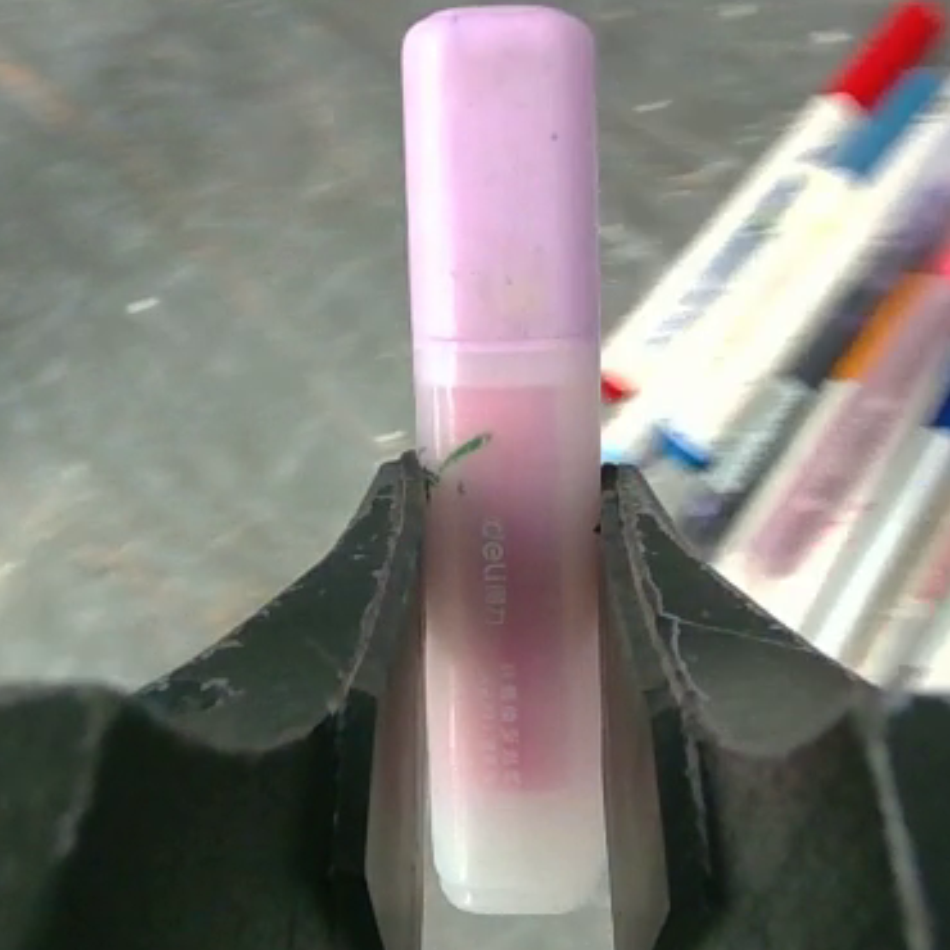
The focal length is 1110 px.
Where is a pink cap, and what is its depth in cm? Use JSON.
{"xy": [496, 60], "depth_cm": 13.1}
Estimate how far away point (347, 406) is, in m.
0.322
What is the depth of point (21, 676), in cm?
35.7
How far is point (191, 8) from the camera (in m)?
0.371
